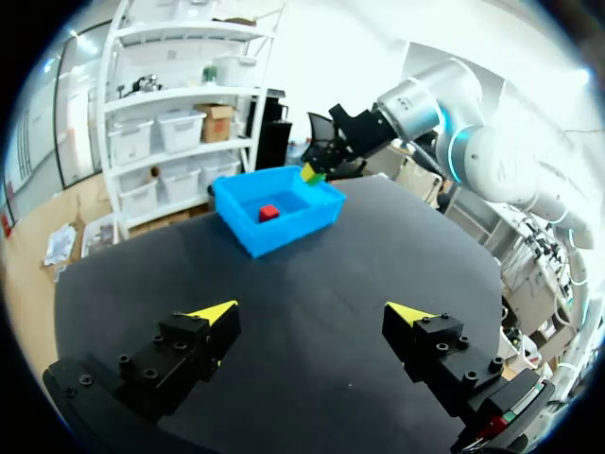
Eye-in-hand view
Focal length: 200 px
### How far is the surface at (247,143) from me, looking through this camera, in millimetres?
About 1343 mm.

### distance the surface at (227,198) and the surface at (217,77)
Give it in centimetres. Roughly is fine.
roughly 125 cm

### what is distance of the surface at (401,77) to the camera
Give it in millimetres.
Close to 2592 mm.

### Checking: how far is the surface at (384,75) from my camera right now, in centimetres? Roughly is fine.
Roughly 250 cm from the viewpoint.

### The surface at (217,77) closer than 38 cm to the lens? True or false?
false

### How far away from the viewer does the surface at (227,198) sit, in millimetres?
Looks like 318 mm.

